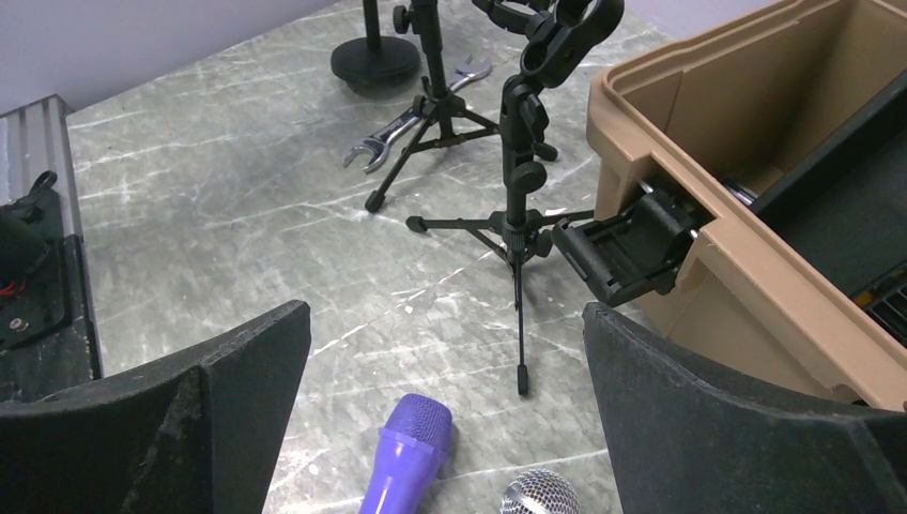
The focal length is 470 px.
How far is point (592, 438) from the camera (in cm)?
33.4
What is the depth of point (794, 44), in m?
0.323
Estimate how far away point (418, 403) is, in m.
0.317
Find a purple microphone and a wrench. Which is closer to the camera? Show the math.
Purple microphone: at (411, 454), depth ~ 29.7 cm
Wrench: at (471, 72), depth ~ 56.1 cm
Compare the depths: 29.7 < 56.1
Closer to the camera: purple microphone
